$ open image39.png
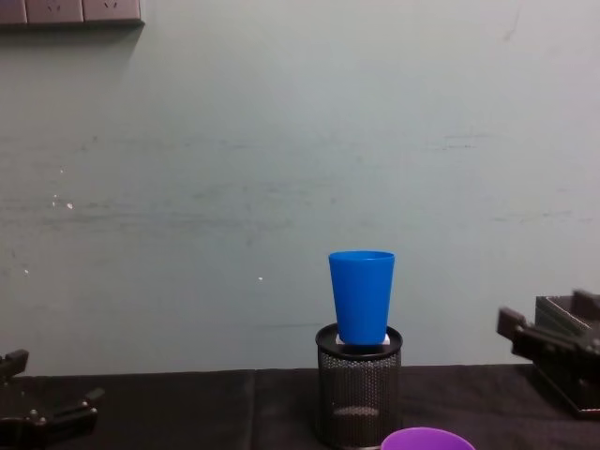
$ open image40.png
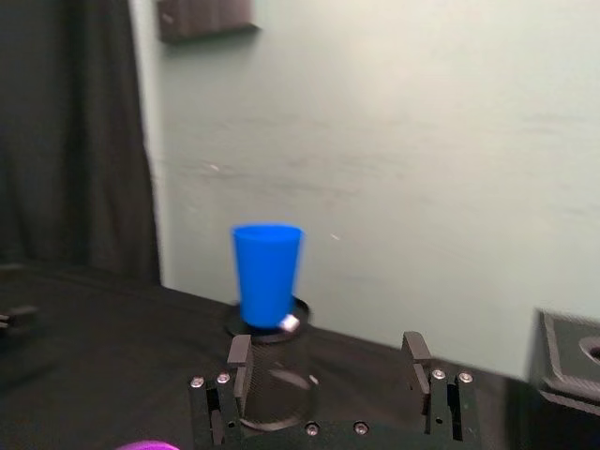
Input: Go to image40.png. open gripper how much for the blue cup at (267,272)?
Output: About 1.9 inches.
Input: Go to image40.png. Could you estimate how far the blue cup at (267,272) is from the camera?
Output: That's 11.5 inches.
